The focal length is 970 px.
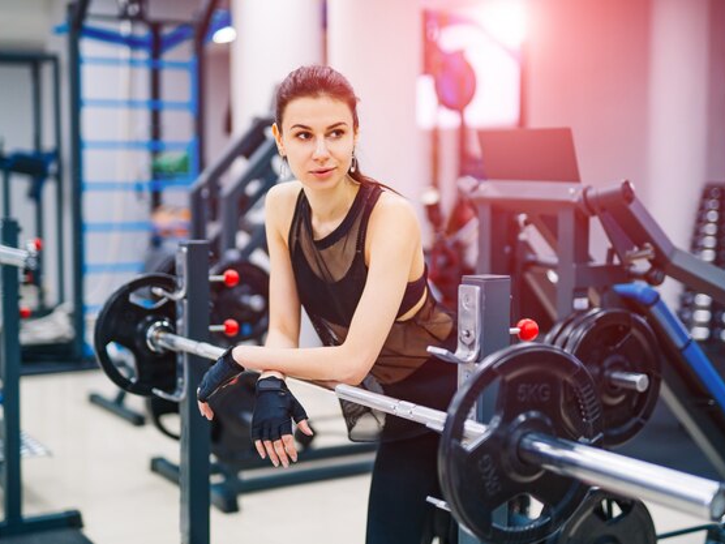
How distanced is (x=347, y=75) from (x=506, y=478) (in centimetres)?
450

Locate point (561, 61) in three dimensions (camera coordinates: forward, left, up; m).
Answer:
(8.28, -1.69, 1.79)

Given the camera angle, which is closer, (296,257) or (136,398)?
(296,257)

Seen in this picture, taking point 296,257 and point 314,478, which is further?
point 314,478

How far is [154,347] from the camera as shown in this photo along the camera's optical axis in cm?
280

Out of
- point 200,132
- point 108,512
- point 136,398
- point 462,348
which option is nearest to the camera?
point 462,348

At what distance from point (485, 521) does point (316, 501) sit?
2504 millimetres

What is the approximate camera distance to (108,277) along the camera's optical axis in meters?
8.48

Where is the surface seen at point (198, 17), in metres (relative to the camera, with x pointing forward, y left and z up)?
(6.24, 1.05, 1.63)

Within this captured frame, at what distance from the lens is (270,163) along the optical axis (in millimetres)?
5013

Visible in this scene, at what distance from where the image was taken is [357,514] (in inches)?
146

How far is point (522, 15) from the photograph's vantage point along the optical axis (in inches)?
332

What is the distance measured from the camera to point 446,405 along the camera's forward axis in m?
2.02

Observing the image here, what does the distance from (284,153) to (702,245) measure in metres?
5.69

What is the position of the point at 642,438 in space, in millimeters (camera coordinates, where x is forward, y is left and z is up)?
(4575, -1318, -786)

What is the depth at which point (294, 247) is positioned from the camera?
2.00 m

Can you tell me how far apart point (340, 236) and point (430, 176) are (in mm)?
7047

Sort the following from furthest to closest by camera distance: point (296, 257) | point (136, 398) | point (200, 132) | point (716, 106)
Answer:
1. point (716, 106)
2. point (200, 132)
3. point (136, 398)
4. point (296, 257)

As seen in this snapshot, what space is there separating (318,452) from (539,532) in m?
2.84

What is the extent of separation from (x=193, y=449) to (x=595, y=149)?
5.96 meters

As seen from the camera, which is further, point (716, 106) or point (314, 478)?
point (716, 106)

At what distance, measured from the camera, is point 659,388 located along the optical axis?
3144 millimetres

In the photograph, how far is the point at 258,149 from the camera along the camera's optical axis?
206 inches
